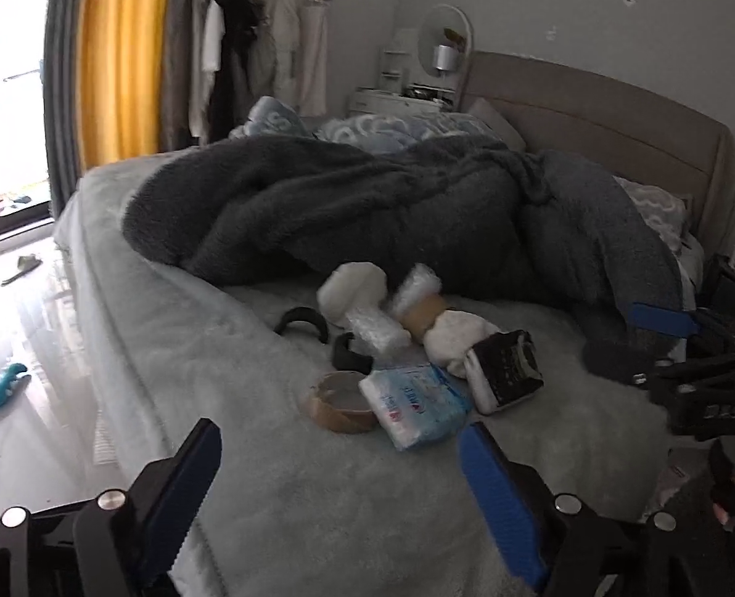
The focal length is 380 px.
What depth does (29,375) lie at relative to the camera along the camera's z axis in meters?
0.72

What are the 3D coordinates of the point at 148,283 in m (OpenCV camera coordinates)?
(-0.256, -0.022, 0.393)

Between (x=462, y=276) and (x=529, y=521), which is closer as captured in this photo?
(x=529, y=521)

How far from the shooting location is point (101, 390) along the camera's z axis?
0.32 meters

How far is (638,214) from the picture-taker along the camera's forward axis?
315 millimetres

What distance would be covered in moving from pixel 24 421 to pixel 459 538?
0.99 m

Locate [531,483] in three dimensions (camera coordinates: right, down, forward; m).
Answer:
(0.043, 0.046, 0.082)

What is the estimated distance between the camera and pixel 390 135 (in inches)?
37.07

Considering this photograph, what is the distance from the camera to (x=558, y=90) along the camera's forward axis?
5.283 ft

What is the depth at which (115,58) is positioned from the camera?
1.23 metres

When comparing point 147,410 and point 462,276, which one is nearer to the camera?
point 147,410

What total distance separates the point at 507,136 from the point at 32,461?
2139 mm

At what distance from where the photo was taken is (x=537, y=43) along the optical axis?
167.8 centimetres

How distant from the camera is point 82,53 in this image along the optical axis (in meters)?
1.09

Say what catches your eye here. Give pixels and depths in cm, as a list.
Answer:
- blue tissue pack (413,404): 23.4 cm
- dark fluffy blanket (404,219): 41.6 cm
- black packet (509,370): 28.9 cm
- grey bed (342,533): 17.9 cm
- brown tape roll (339,404): 24.0 cm

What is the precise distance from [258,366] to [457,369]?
0.16 meters

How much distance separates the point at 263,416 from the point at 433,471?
0.12 meters

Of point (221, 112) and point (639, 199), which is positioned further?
point (221, 112)
